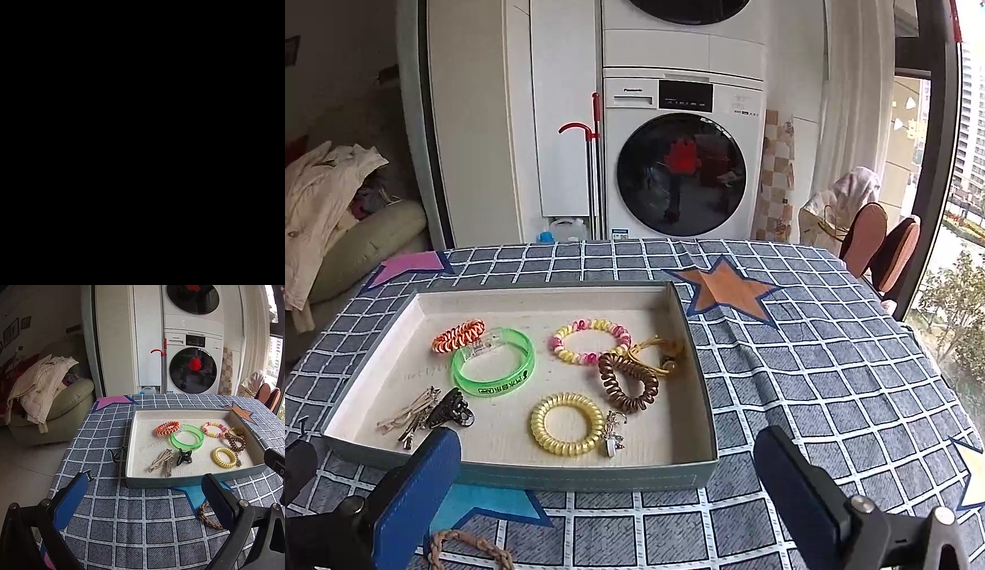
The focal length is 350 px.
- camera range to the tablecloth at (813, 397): 0.27 m.
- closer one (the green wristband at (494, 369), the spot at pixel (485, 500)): The spot at pixel (485, 500).
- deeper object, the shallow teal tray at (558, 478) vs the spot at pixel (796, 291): The spot at pixel (796, 291).
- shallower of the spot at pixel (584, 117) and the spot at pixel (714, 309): The spot at pixel (714, 309).
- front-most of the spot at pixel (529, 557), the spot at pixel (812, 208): The spot at pixel (529, 557).
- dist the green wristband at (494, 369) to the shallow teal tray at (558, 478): 0.14 m.
